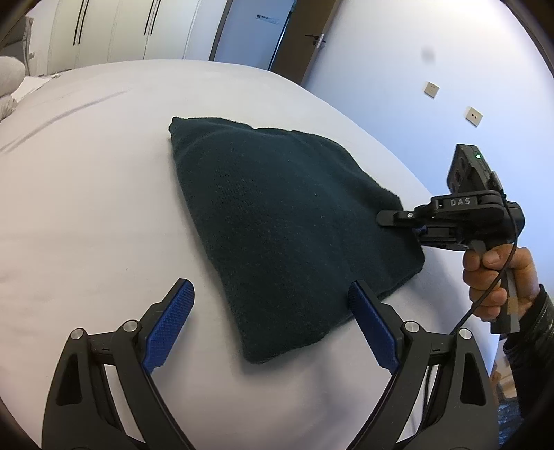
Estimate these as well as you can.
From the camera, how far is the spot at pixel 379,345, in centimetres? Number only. 8.0
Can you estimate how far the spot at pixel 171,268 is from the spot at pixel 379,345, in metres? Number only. 0.145
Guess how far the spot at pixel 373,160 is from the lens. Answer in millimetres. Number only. 417
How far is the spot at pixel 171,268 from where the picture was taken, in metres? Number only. 0.149
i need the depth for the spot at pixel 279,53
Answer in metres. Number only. 2.144
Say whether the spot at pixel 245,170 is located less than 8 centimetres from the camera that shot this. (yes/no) no
